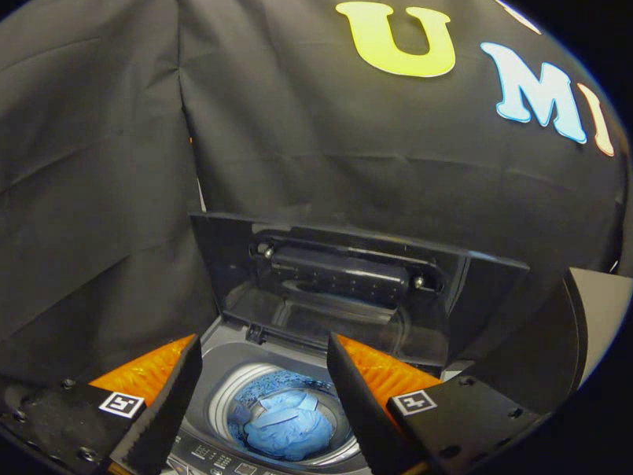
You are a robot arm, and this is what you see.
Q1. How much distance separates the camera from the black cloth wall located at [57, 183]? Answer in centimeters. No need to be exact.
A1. 35 centimeters

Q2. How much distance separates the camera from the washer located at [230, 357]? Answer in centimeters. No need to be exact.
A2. 38 centimeters

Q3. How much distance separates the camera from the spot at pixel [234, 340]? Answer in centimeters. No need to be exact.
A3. 37 centimeters

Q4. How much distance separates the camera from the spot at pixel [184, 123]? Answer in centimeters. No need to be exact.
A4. 58 centimeters

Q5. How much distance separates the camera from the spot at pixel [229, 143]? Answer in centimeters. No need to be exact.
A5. 64 centimeters

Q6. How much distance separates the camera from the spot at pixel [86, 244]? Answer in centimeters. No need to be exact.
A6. 46 centimeters

